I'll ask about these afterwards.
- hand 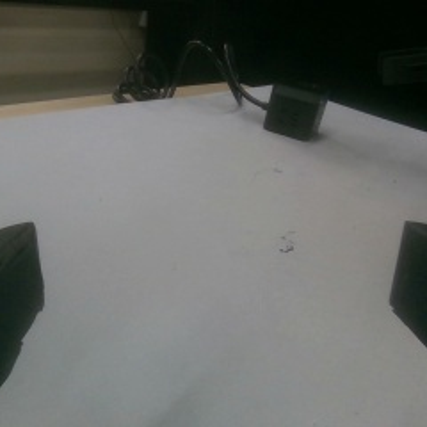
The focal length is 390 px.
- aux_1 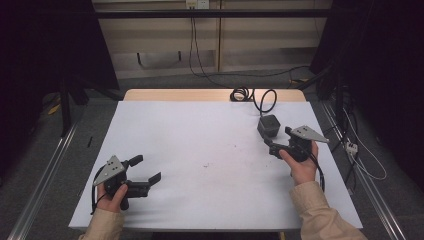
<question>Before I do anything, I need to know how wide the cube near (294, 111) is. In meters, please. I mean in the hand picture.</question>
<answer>0.06</answer>
